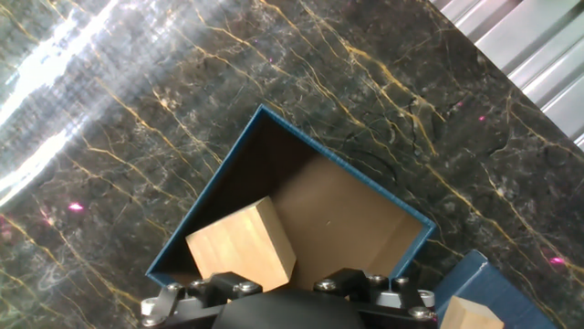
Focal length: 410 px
**Please tell me the depth of the point at 153,59 as seen from the camera. Reply in plain English.**
It's 14.0 inches away.

**The point at 227,102: less than 10 inches from camera? Reply YES or NO.**
NO

**How far away from the viewer does the point at 205,155 sit? Reply in plain English.**
It's roughly 14.0 inches from the lens.

**Identify whichever of the point at 510,206 and the point at 232,240 lies farther from the camera. Reply in plain English.**
The point at 510,206, it's more distant.

